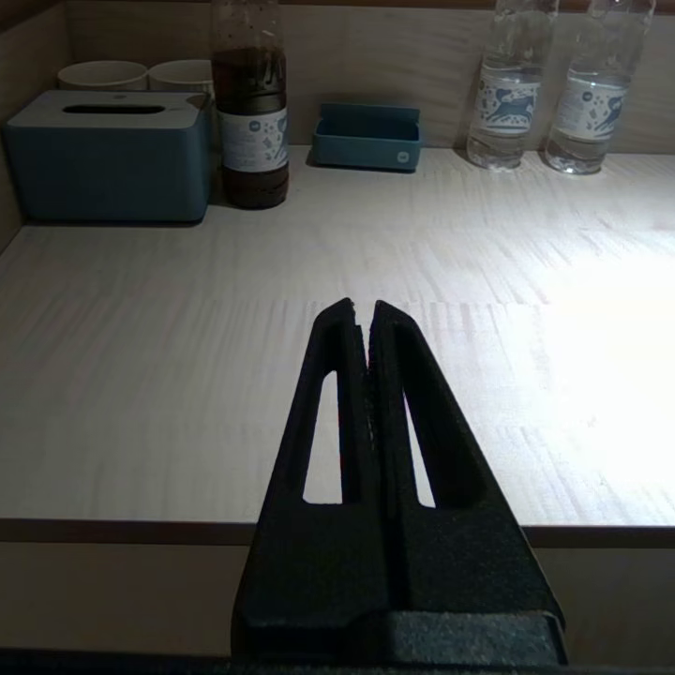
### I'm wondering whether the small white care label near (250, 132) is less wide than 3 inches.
yes

